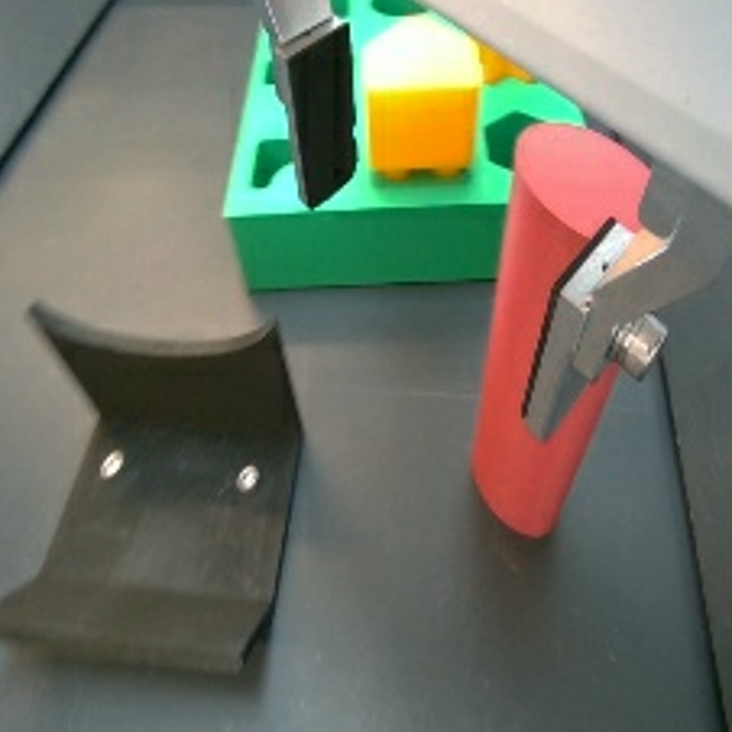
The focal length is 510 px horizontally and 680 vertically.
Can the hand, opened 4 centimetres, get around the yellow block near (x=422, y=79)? nope
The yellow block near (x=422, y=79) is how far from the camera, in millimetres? 268
